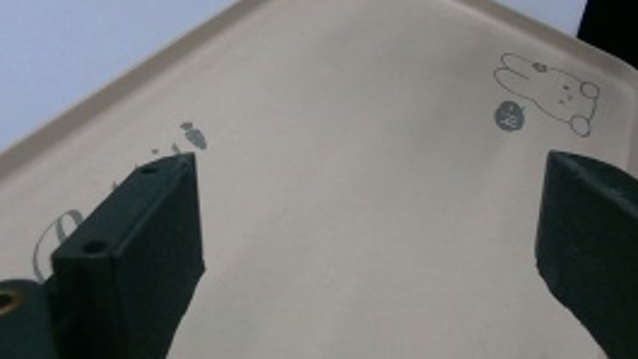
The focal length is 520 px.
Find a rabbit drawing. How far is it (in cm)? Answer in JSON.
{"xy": [545, 92], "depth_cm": 35.7}
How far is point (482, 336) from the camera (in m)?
0.222
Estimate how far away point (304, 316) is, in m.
0.210
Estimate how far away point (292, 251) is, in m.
0.229
